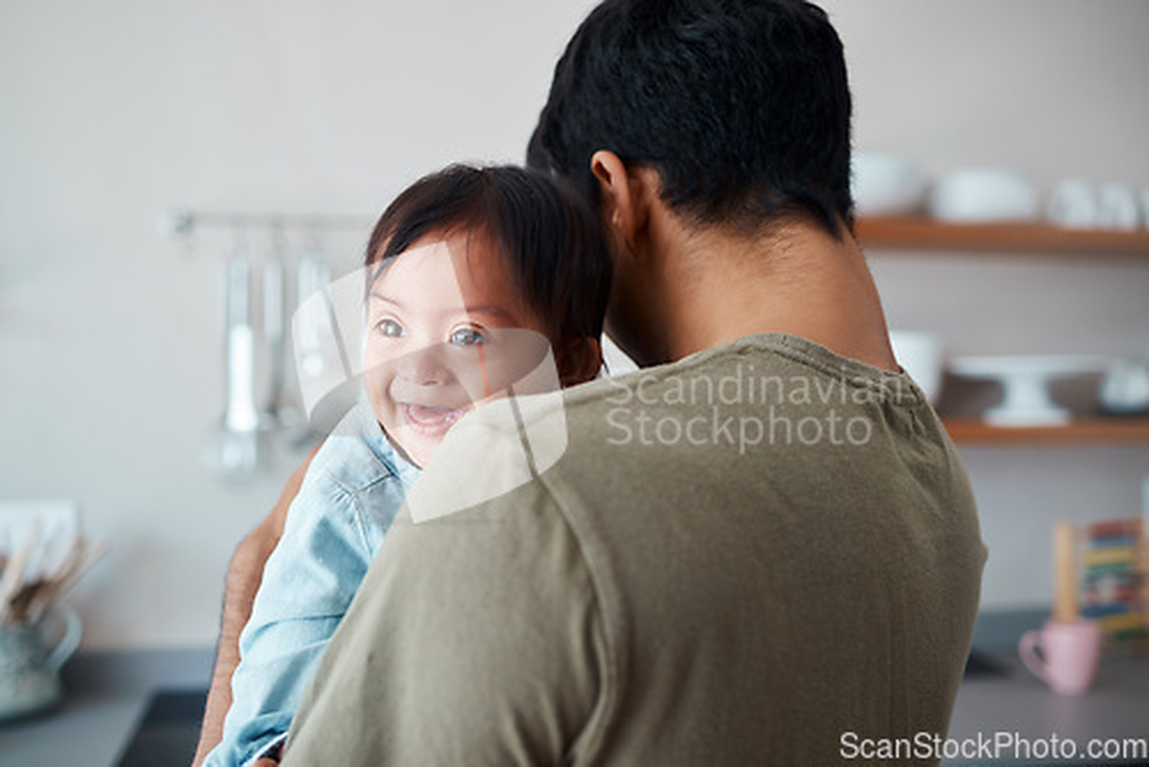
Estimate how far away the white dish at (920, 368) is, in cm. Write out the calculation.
Opposite edges: (931, 333), (931, 406)
Real size ≈ 14.7 cm
Size in pixels = 406 − 333 = 73 px
Focal length ≈ 1030 px
Distance = focal length × real size ÷ size in pixels = 1030 × 14.7 ÷ 73 = 207.4 cm
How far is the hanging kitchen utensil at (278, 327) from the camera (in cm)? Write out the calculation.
Opposite edges: (278, 225), (277, 429)
Real size ≈ 39.9 cm
Size in pixels = √((278 − 277)² + (429 − 225)²) = 204 px
Distance = focal length × real size ÷ size in pixels = 1030 × 39.9 ÷ 204 = 201.5 cm
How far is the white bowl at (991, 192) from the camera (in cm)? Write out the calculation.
Opposite edges: (929, 195), (1040, 196)
Real size ≈ 22.8 cm
Size in pixels = √((1040 − 929)² + (196 − 195)²) = 111 px
Distance = focal length × real size ÷ size in pixels = 1030 × 22.8 ÷ 111 = 211.6 cm
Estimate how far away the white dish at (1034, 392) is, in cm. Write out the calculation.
Opposite edges: (947, 369), (1105, 369)
Real size ≈ 33.4 cm
Size in pixels = 1105 − 947 = 158 px
Distance = focal length × real size ÷ size in pixels = 1030 × 33.4 ÷ 158 = 217.7 cm
